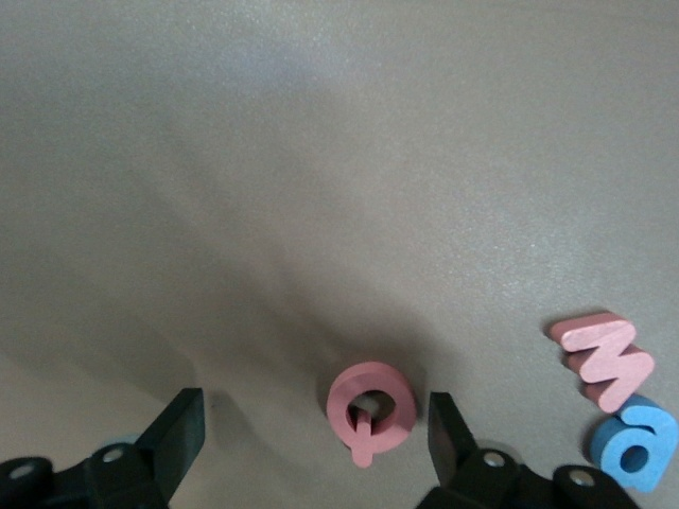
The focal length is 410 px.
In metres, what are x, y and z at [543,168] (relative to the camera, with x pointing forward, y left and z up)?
(0.136, -0.067, 0.030)

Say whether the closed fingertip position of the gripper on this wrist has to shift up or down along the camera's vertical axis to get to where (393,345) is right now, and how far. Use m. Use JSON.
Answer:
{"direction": "up", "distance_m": 0.031}

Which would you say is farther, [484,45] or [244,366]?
[244,366]

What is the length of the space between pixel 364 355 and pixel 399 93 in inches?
3.61

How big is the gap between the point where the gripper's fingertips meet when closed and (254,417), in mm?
25

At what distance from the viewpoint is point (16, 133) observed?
0.139 m

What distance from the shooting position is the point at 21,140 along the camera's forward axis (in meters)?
0.140

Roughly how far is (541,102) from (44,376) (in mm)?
204

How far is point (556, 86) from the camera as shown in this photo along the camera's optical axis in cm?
13.2

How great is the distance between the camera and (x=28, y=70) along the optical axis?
5.34 inches

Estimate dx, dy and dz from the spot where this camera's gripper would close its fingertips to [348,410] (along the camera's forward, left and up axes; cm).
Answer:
(-1.2, -1.2, 0.6)

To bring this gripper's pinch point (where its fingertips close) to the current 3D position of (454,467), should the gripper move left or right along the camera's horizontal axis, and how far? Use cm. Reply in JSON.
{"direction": "right", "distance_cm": 4.2}

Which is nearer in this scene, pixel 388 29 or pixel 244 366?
pixel 388 29

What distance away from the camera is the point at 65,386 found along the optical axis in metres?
0.156

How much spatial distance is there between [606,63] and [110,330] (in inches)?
7.61

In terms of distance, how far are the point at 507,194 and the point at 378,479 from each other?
118mm

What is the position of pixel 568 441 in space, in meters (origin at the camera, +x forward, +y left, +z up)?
(0.155, -0.086, -0.070)

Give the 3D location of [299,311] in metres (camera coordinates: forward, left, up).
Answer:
(0.148, 0.016, -0.019)

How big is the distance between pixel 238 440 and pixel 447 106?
0.471 ft

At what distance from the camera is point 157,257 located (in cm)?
14.6

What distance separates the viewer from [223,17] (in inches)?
5.15

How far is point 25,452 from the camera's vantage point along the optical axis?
0.530ft

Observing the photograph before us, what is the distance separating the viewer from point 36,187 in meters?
0.143

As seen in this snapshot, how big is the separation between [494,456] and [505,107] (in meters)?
0.105
